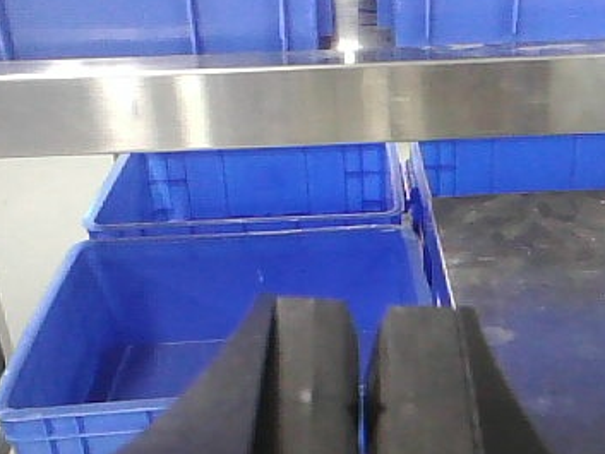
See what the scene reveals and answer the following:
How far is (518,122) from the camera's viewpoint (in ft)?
1.917

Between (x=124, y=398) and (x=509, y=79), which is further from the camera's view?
(x=124, y=398)

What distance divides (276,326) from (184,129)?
492 millimetres

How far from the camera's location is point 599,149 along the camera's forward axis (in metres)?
1.289

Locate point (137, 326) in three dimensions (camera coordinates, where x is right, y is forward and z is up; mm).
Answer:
(-211, 1114, -127)

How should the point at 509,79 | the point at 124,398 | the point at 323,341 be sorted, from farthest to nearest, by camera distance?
the point at 124,398 > the point at 509,79 > the point at 323,341

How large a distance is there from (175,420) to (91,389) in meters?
0.986

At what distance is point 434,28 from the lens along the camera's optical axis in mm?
618

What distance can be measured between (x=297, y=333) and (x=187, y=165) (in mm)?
1265

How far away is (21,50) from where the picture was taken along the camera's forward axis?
616mm

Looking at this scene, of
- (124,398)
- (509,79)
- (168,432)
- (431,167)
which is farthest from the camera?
(431,167)

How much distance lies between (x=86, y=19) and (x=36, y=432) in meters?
0.405

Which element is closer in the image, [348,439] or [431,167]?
[348,439]

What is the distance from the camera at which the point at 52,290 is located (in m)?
0.974

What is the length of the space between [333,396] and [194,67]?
500 mm

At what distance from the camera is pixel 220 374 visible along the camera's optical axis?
3.86 inches

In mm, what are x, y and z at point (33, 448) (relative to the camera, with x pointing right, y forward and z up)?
(-249, 820, -205)

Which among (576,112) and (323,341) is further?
(576,112)

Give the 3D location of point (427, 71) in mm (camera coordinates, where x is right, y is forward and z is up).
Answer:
(85, 568, 106)

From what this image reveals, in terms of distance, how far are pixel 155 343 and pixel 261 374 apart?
3.443 ft

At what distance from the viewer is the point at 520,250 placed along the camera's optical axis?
541 millimetres

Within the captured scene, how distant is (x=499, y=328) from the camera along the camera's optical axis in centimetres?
47.3

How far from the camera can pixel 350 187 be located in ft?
4.479
